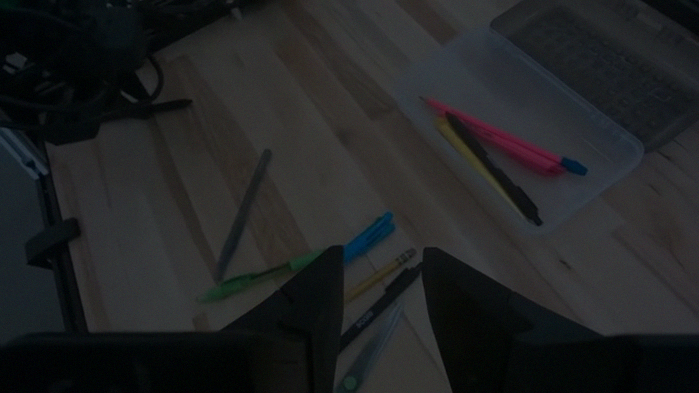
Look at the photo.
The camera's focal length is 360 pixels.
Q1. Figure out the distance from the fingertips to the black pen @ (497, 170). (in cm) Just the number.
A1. 28.0

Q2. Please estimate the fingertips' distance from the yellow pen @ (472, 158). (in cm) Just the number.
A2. 28.1

